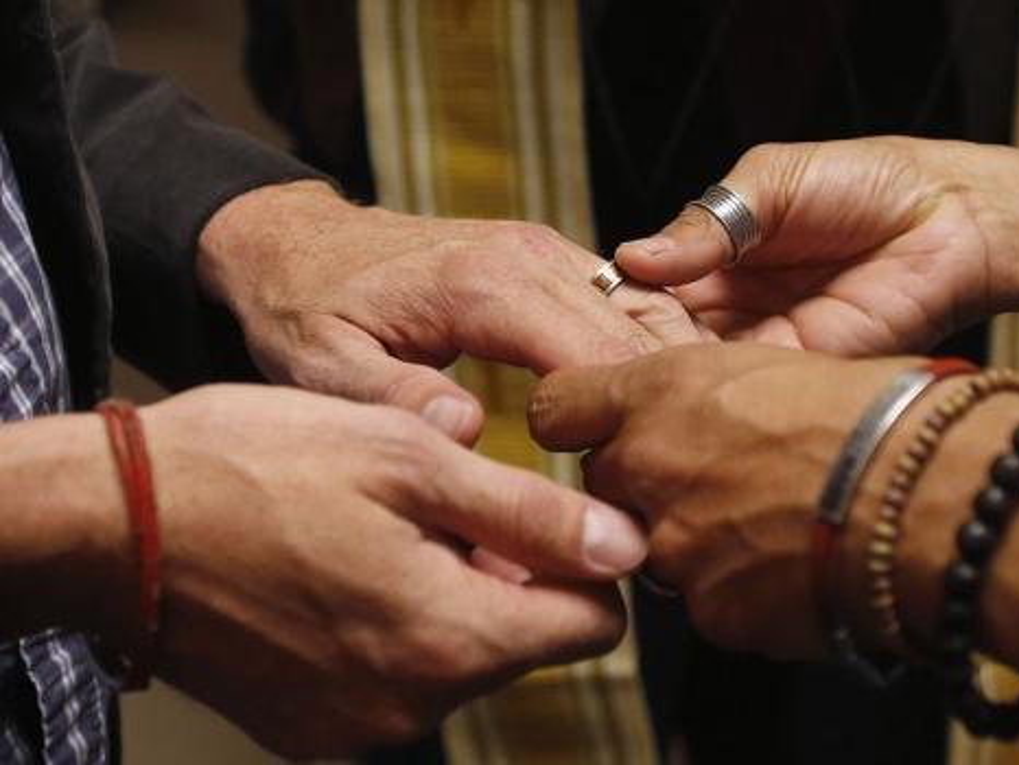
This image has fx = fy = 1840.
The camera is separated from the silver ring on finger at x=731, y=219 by 538 mm.
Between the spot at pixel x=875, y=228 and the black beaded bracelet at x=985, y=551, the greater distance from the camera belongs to the spot at pixel x=875, y=228.
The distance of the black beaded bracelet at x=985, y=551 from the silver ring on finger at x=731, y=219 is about 174 mm.
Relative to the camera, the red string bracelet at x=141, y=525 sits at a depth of 401 mm.
